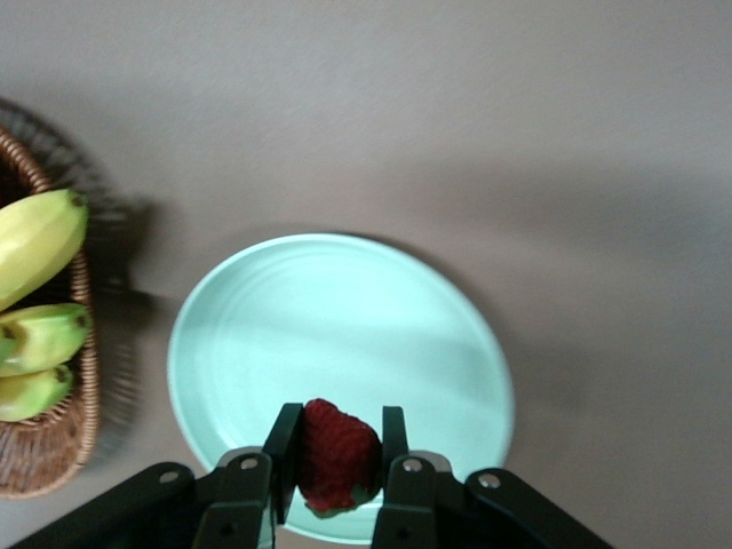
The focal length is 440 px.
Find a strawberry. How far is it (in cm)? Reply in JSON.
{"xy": [339, 455], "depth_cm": 13.6}
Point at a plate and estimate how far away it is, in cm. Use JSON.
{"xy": [275, 332], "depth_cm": 26.9}
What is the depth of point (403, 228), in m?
0.240
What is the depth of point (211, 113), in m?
0.241
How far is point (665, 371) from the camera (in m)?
0.234
